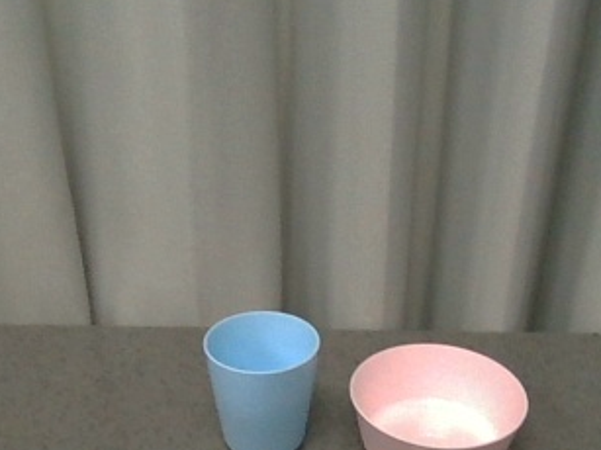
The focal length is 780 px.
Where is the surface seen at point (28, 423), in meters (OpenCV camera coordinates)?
(-0.205, 0.148, 0.564)

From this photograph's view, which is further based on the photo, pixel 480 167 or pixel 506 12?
pixel 480 167

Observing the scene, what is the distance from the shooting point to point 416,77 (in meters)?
0.628

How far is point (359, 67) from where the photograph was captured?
24.37 inches

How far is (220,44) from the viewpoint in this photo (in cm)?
59.9

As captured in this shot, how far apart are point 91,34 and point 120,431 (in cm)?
30.0

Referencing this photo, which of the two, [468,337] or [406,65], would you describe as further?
[468,337]

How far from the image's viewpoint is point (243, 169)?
643 mm

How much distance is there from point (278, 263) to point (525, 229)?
0.212 m

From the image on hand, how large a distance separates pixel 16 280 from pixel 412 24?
393mm

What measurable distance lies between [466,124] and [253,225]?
0.194 meters

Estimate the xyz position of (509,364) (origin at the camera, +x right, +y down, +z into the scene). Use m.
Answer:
(0.174, 0.117, 0.646)

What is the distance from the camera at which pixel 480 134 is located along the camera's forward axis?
25.87 inches

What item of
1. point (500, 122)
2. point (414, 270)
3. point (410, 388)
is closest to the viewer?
point (410, 388)

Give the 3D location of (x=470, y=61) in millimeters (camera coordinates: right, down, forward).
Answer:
(134, -127, 643)

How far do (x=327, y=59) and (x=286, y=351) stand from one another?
0.757 ft

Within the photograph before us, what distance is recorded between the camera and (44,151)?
0.632 meters

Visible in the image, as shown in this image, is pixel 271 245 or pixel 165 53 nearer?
pixel 165 53

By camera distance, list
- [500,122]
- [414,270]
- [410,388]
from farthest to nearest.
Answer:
[414,270], [500,122], [410,388]

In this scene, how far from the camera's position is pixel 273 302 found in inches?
27.63

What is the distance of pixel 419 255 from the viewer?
70.7cm

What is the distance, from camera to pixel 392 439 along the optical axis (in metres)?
0.487

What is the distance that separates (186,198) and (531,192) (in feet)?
0.931
